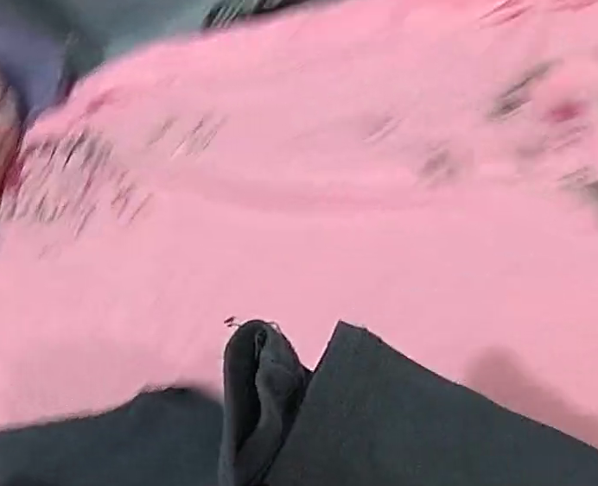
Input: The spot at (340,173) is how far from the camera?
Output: roughly 37 centimetres
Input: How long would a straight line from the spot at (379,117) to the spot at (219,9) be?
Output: roughly 31 centimetres
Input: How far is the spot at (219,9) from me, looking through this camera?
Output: roughly 59 centimetres
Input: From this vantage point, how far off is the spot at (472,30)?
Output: roughly 42 centimetres
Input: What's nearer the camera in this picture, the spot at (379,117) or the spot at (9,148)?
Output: the spot at (379,117)
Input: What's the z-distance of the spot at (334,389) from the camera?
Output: roughly 13 centimetres
